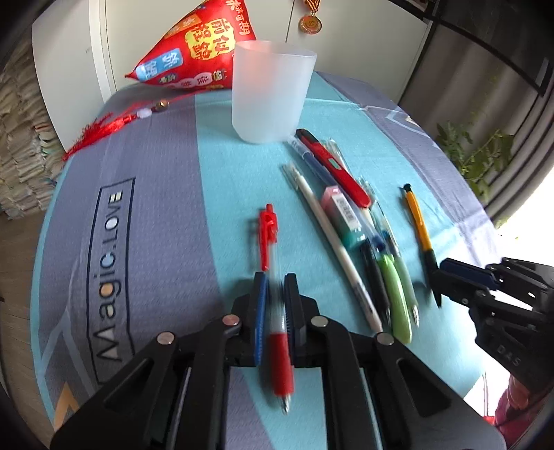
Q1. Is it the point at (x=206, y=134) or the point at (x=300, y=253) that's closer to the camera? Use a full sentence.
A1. The nearer to the camera, of the point at (x=206, y=134) and the point at (x=300, y=253), is the point at (x=300, y=253).

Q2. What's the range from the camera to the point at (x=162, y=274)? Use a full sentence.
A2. The point at (x=162, y=274) sits 11.8 cm from the camera.

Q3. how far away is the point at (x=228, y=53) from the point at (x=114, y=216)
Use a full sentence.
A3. The distance from the point at (x=114, y=216) to the point at (x=228, y=53) is 23.0 cm.

